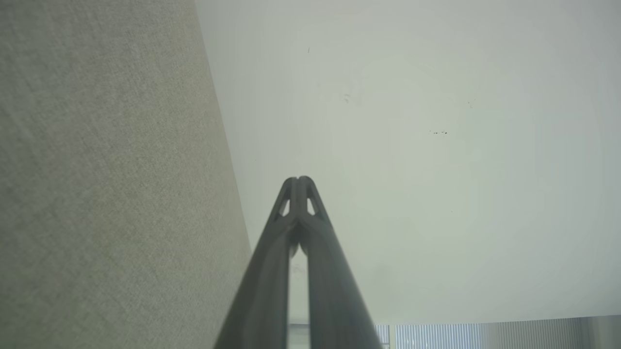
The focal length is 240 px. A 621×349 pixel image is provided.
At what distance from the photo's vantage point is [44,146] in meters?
0.12

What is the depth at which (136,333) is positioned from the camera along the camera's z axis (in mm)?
176

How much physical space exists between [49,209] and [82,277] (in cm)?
4.7

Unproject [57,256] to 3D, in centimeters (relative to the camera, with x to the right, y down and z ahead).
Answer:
(-13.6, 4.8, 12.2)

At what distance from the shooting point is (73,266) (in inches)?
5.16

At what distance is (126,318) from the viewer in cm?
16.7

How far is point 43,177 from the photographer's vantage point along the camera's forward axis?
11.5 cm

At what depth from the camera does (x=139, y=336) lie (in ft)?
0.59

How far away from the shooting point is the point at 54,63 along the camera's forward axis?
119 mm

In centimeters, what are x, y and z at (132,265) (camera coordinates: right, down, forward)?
(-13.0, 7.3, 17.3)

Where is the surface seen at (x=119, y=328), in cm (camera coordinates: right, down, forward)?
(-13.3, 11.4, 16.1)

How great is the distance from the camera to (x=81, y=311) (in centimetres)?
13.4

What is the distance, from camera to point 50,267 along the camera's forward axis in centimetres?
11.9
